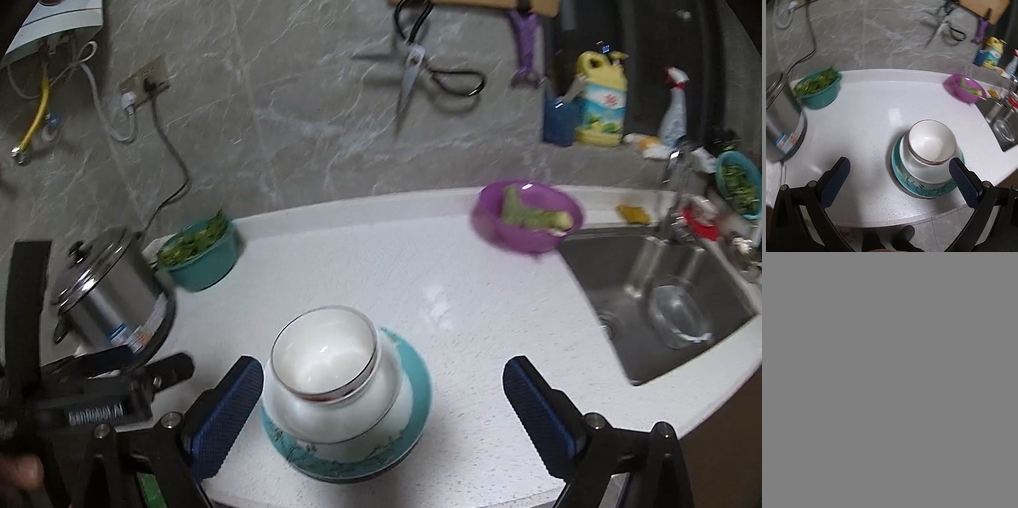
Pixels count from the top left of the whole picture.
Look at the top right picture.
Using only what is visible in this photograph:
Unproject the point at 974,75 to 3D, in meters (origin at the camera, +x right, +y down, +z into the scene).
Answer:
(0.526, -0.330, 0.583)

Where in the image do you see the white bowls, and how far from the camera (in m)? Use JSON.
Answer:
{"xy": [931, 144], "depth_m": 0.301}

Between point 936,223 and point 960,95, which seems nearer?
point 960,95

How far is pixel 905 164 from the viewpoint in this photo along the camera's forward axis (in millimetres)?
244

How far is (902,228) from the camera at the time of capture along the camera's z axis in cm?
78.2

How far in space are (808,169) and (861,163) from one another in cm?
17.3

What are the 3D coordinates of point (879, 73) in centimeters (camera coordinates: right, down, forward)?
(-6.0, -24.8, 53.3)

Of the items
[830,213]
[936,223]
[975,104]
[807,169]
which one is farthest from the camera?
[936,223]

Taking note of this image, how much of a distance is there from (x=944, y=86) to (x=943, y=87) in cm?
1.4

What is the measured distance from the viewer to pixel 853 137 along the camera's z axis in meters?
0.362

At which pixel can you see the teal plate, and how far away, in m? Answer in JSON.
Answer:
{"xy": [915, 188], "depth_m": 0.253}

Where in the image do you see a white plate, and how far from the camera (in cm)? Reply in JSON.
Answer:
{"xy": [919, 171], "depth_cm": 23.4}

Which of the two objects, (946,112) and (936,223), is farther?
(936,223)

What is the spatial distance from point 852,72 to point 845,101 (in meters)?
0.159

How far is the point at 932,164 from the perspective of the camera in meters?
0.230

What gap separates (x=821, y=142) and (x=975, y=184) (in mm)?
400

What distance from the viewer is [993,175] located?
295mm

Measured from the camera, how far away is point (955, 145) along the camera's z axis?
0.246 meters

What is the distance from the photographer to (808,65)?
1.368ft

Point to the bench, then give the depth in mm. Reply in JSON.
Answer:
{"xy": [868, 123], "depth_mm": 400}

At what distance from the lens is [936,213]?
23.5 centimetres
